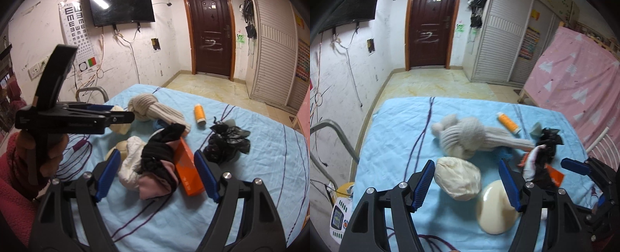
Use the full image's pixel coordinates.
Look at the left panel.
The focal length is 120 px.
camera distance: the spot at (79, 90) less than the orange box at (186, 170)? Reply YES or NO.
NO
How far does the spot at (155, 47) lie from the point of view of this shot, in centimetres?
Roughly 152.2 centimetres
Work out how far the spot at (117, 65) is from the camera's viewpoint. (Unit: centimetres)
Roughly 106.8 centimetres
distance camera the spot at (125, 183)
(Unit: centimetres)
Roughly 12.1 centimetres
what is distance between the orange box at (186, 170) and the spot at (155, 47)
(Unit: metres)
Roughly 1.817 metres
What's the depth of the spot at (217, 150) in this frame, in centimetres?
Roughly 14.0 centimetres
